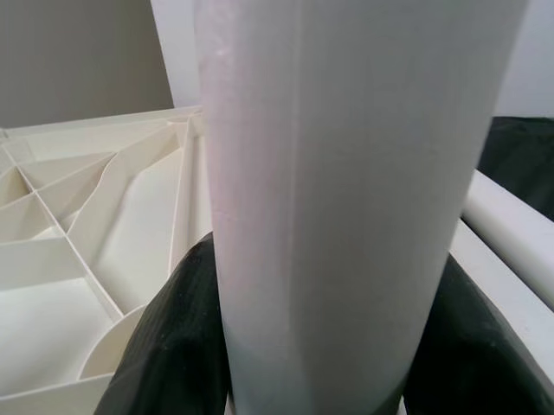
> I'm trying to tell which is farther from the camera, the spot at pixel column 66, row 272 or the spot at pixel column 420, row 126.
spot at pixel column 66, row 272
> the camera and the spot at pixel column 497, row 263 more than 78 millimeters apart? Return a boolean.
true
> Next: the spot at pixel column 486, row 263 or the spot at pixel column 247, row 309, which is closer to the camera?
spot at pixel column 247, row 309
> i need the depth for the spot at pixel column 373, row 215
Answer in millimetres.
52
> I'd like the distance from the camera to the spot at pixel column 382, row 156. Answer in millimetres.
48
